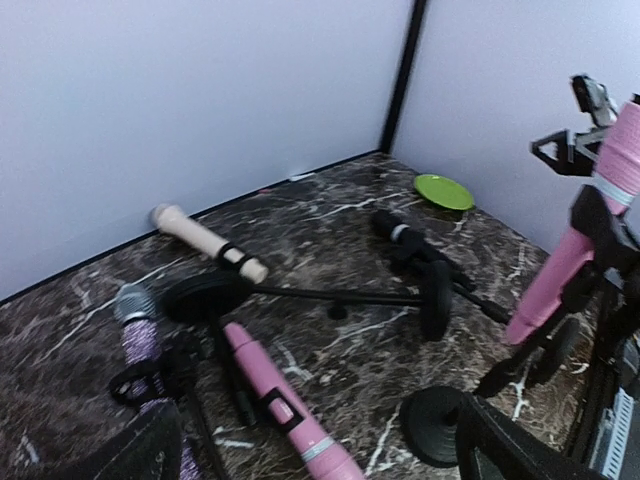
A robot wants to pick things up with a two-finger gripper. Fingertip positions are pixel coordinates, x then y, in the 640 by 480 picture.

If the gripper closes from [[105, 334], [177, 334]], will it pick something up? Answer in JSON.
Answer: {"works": true}

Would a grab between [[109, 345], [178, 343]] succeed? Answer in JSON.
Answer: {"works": true}

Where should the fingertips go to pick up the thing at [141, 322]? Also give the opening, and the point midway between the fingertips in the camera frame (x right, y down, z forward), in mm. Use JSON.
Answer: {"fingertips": [[121, 350], [167, 345]], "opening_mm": 56, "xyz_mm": [-190, 121, 345]}

